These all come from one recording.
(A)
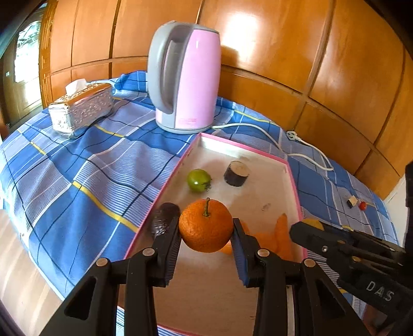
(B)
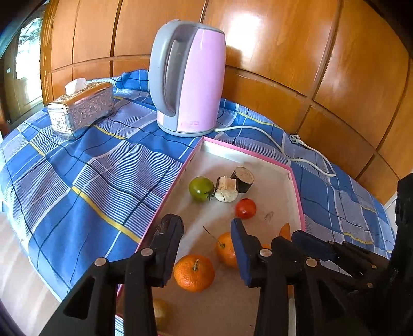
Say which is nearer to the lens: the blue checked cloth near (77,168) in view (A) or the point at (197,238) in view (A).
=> point at (197,238) in view (A)
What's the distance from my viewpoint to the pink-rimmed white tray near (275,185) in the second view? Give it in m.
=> 0.273
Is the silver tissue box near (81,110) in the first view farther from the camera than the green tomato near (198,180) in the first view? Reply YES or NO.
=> YES
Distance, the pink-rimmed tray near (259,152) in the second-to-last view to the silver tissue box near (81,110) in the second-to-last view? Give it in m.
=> 0.409
